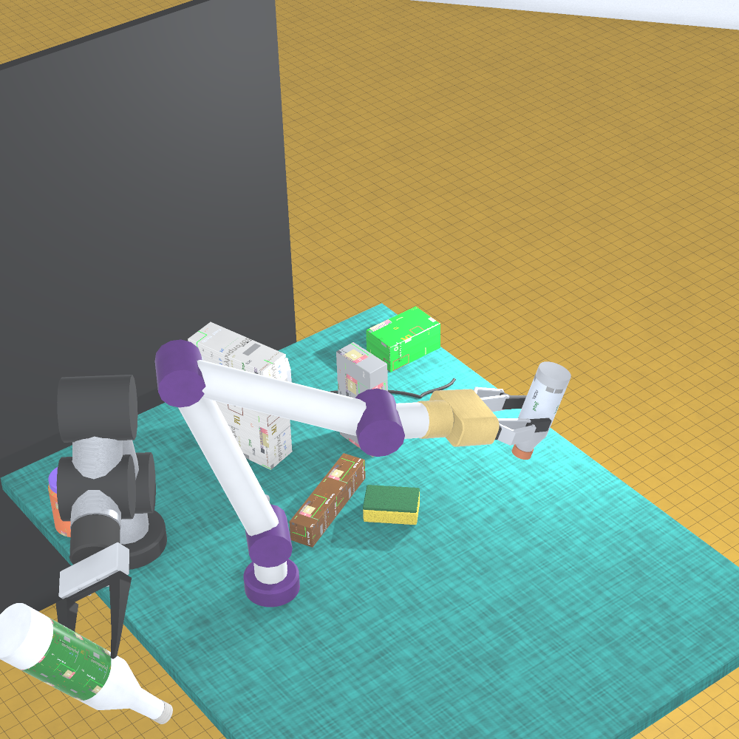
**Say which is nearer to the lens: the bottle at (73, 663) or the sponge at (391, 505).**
The bottle

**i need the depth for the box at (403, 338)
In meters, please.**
Approximately 3.07 metres

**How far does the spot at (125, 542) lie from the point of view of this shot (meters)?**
Approximately 2.69 metres

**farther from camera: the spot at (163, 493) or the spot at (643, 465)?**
The spot at (643, 465)

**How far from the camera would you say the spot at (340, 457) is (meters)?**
Approximately 2.83 metres

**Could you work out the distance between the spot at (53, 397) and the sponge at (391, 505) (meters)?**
Approximately 0.86 metres

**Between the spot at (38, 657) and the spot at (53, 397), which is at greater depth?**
The spot at (53, 397)

